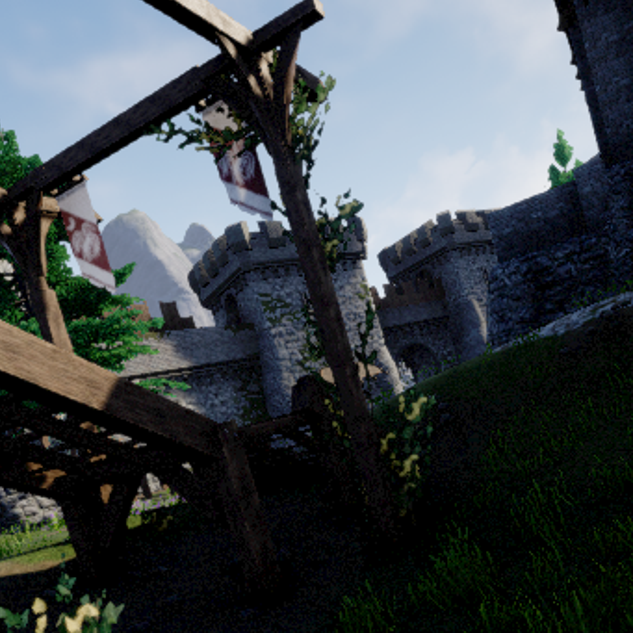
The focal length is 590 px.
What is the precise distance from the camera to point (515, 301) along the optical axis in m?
20.3

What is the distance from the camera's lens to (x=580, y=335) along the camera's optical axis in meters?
12.2

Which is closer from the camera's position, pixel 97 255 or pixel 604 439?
pixel 604 439

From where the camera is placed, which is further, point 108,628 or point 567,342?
point 567,342

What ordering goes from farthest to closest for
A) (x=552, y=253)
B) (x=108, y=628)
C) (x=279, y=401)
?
1. (x=279, y=401)
2. (x=552, y=253)
3. (x=108, y=628)

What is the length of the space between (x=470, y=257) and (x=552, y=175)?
56.7ft

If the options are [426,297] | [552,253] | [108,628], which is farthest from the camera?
[426,297]

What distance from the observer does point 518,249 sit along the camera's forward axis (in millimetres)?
21601

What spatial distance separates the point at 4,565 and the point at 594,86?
2208 cm

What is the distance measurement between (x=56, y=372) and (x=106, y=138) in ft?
18.5

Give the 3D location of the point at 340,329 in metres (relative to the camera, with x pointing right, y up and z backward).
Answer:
(0.43, -0.24, -9.01)

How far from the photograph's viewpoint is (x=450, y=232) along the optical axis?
54996 mm

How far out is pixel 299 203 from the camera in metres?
9.19

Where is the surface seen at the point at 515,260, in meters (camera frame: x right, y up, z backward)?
(7.18, 1.92, -20.93)

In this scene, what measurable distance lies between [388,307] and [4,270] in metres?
29.4

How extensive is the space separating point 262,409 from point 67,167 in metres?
35.1

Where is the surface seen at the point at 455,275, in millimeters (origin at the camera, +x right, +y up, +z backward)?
(13288, 3568, -55375)

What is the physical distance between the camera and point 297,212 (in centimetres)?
920

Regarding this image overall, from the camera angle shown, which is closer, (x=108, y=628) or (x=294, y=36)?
(x=108, y=628)

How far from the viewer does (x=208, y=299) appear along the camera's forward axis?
52963 millimetres

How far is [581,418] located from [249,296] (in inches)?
1496

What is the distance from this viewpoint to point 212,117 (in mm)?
10836

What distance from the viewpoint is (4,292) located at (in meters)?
15.1
